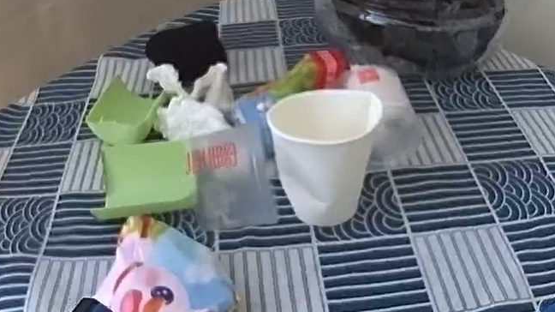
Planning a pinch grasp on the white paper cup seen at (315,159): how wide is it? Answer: I'd estimate 2.5 in.
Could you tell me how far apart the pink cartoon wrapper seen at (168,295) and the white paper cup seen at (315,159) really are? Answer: 5.2 in or so.
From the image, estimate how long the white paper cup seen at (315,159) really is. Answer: It's 4.0 in long.
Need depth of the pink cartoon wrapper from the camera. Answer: Its depth is about 12.6 in.
